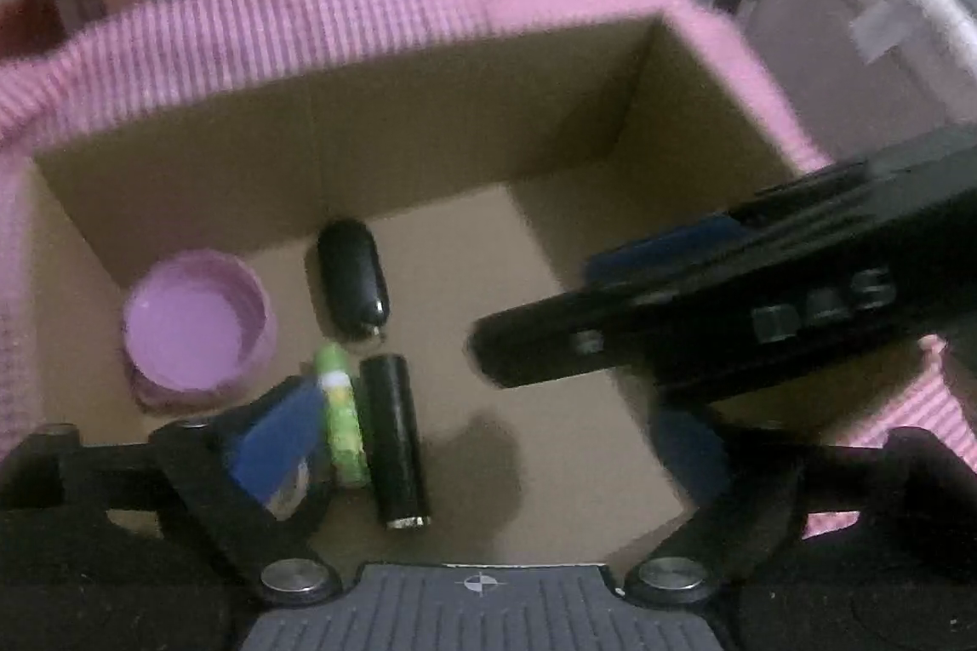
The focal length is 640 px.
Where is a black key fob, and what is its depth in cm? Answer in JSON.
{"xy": [355, 281], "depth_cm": 28.9}
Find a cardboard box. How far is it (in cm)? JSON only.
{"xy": [346, 123], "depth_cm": 26.8}
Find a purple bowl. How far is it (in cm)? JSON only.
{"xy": [197, 340], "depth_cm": 26.4}
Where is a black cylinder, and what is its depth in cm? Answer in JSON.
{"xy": [397, 451], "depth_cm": 24.3}
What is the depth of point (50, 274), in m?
0.189
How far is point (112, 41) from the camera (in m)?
0.346
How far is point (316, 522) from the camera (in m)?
0.233
